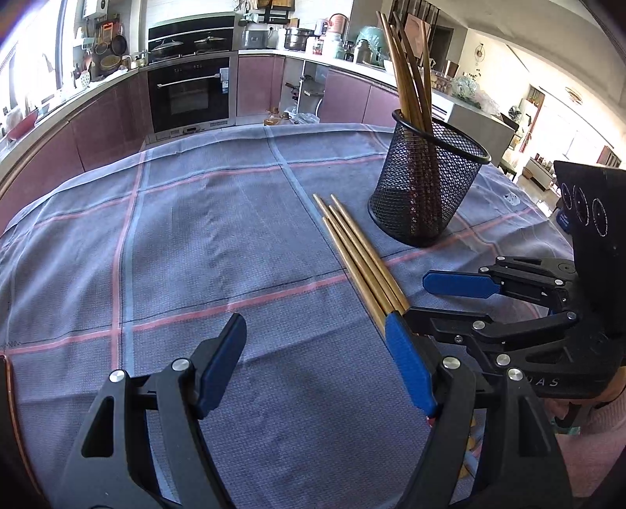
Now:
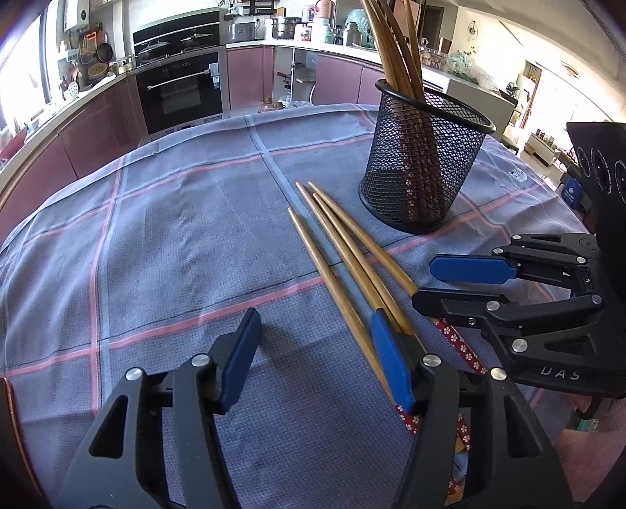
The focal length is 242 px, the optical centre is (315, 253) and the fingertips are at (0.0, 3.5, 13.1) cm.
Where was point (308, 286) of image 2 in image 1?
[325, 284]
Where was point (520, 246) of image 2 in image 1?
[504, 267]
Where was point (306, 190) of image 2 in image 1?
[322, 202]
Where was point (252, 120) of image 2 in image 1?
[271, 132]
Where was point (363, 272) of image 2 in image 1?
[373, 276]
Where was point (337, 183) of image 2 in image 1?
[349, 197]
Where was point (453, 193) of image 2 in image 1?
[450, 213]
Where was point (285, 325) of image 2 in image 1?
[305, 316]
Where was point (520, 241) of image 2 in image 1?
[504, 262]
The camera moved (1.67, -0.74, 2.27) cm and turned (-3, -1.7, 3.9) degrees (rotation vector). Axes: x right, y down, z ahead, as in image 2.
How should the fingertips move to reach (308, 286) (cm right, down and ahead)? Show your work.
Same point in image 1: (325, 284)
Lens distortion: small
With the camera's turn undone = (325, 284) rotated by (3, 1.7, -3.9) degrees = (334, 270)
Parallax in x = 334 − 308 = 26 px
Pixels from centre = 334 − 315 = 19 px
Depth = (focal length × move right − pixels from centre × move ahead) / parallax = (242 × 1.67 − 19 × 2.27) / 26 = (404.14 − 43.13) / 26 = 361.01 / 26 = 13.9 cm
Right of the camera = (x − centre x) × depth / focal length = (308 − 315) × 13.9 / 242 = -0.4 cm
Down from the camera = (y − centre y) × depth / focal length = (286 − 253) × 13.9 / 242 = 1.9 cm
Offset = (right, down, depth) − fingertips = (-0.4, 1.9, 13.9) − (0.0, 3.5, 13.1) = (-0.4, -1.6, 0.8) cm
Between the fingers? maybe
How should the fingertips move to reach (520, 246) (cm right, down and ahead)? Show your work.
Same point in image 1: (504, 267)
Lens distortion: too large to triangulate
Depth by eye ≈ 11.8 cm
Right of the camera ≈ 13.8 cm
Down from the camera ≈ -0.4 cm
Offset = (right, down, depth) − fingertips = (13.8, -0.4, 11.8) − (0.0, 3.5, 13.1) = (13.8, -3.9, -1.3) cm
Between the fingers? no
